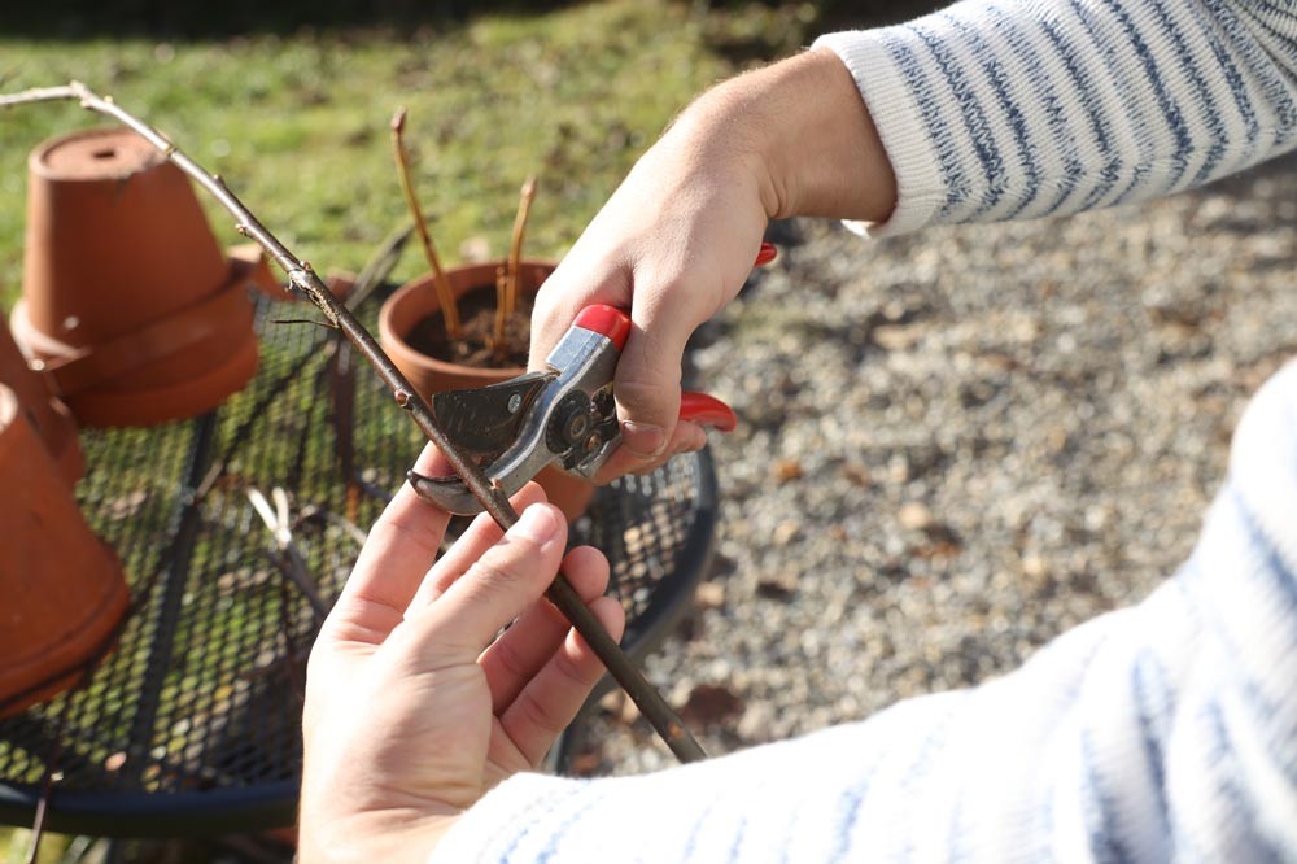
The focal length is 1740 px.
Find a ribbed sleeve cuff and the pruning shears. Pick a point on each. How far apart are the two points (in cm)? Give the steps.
Ribbed sleeve cuff: at (891, 131), depth ≈ 77.9 cm
Pruning shears: at (551, 411), depth ≈ 72.5 cm
Gap across the image ≈ 19.5 cm
Depth gap = 77.9 − 72.5 = 5.4 cm
Total distance = √(gap across the image² + depth gap²) = √(19.5² + 5.4²) = 20.2 cm
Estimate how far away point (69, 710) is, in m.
0.777
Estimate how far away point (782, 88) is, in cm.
77.7
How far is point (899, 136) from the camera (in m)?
0.779
